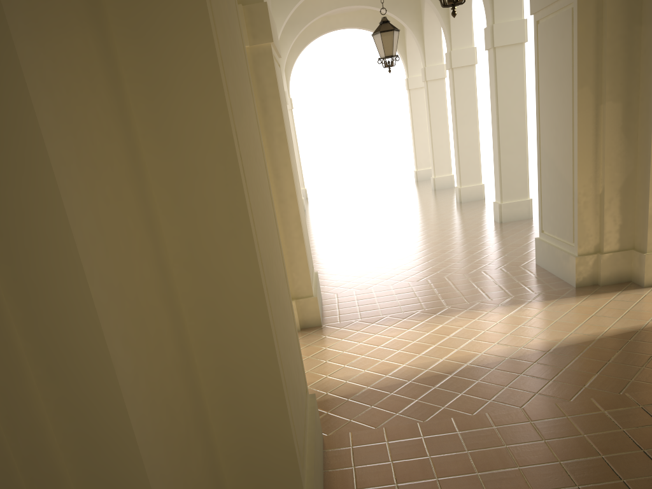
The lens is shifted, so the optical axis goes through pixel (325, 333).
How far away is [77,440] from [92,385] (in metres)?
0.25

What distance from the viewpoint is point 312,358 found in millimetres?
6679

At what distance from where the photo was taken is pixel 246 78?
3591 millimetres

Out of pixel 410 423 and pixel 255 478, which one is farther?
pixel 410 423

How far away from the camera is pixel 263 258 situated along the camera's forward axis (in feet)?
10.3

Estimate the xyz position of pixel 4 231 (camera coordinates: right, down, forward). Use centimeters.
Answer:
(-108, -34, 187)

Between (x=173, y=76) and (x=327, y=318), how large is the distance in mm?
5519

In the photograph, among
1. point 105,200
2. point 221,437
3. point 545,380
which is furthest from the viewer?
point 545,380

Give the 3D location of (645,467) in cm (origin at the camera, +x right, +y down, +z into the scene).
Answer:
(221, 92, 385)

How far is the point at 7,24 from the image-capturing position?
1661 mm

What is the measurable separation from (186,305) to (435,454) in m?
2.39

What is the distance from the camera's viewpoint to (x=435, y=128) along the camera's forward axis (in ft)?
62.5

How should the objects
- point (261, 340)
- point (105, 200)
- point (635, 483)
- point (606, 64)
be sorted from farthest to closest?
point (606, 64) → point (635, 483) → point (261, 340) → point (105, 200)

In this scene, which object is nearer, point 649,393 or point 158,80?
point 158,80

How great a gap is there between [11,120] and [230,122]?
1.13 m

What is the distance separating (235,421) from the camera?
10.6 ft

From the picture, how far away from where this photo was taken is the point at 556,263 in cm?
816

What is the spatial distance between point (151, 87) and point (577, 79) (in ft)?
19.6

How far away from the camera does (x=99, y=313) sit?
198 centimetres

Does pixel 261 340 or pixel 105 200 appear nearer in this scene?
pixel 105 200

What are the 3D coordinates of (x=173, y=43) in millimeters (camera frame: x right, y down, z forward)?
(-703, -1337, 2571)

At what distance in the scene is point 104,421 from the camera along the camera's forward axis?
2113 mm

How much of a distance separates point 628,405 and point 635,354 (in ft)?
3.46
